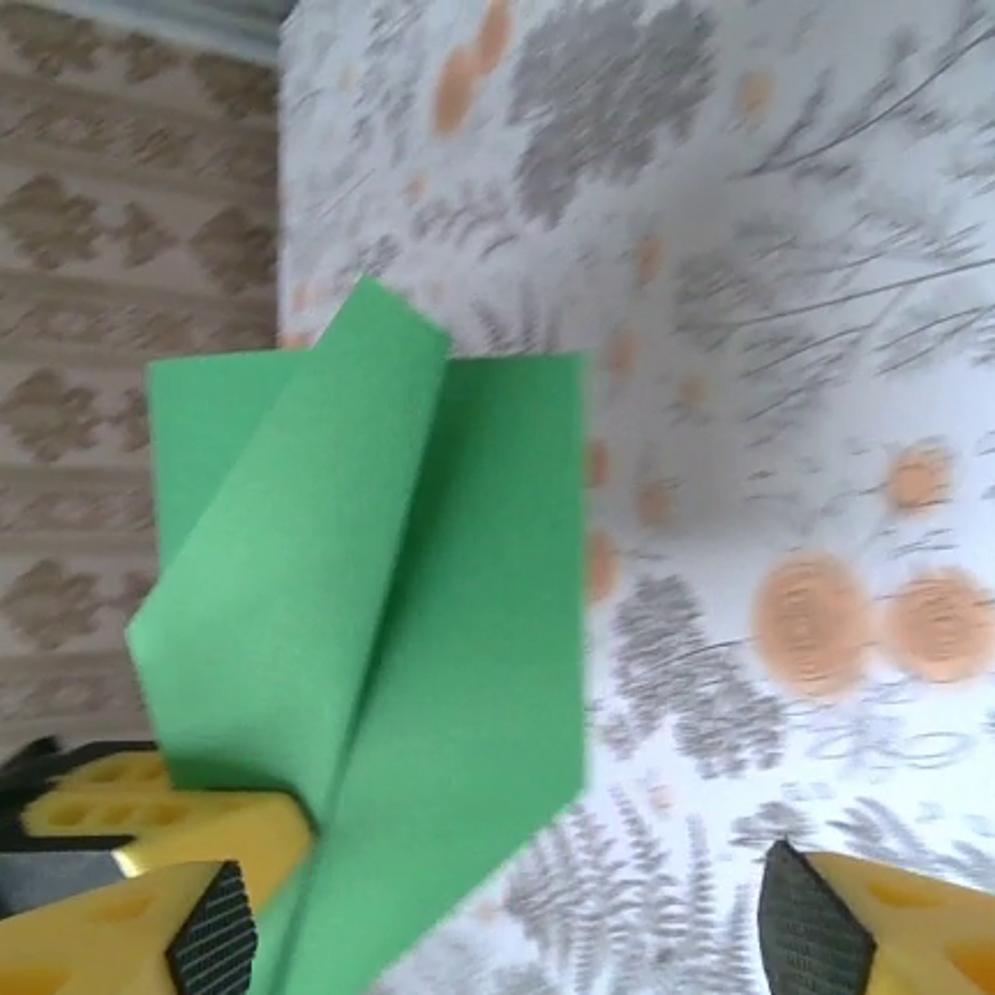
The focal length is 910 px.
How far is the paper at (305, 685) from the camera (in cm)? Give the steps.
Real size ≈ 10.0 cm
Edge pixels: (144, 686), (580, 684)
Apparent size = √((580 − 144)² + (686 − 684)²) = 436 px
Depth = focal length × real size / apparent size = 910 × 10.0 / 436 = 20.9 cm
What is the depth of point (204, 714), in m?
0.207
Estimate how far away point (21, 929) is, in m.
0.075
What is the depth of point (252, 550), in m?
0.188
